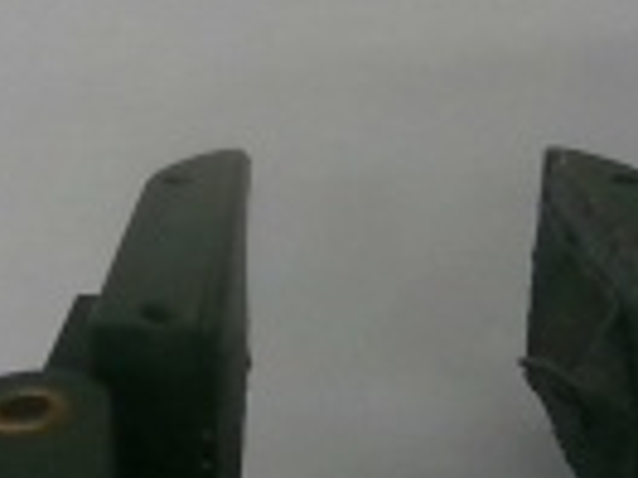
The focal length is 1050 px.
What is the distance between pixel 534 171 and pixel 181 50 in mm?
63

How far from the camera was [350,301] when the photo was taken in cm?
13.9

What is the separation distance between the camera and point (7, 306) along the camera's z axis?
0.154 m

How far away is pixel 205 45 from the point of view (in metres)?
0.170

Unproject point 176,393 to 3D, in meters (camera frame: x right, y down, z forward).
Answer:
(-0.010, 0.011, 0.074)

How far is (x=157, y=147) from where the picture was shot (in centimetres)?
16.2

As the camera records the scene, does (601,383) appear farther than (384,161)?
No

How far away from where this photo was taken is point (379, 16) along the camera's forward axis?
0.163 meters

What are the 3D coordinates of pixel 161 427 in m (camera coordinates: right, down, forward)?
(-0.011, 0.013, 0.074)

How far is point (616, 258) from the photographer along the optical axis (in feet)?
0.269

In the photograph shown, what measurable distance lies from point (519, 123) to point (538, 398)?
4.1cm

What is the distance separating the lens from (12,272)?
15.7cm

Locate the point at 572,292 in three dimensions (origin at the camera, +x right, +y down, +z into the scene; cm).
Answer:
(2.2, 0.4, 9.1)

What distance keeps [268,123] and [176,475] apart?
0.090 metres

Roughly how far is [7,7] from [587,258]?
0.136 meters

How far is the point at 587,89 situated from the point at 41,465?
10.3 centimetres

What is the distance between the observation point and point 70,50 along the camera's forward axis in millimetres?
179

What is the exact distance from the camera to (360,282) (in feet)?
0.460

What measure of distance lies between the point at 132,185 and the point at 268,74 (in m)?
0.027
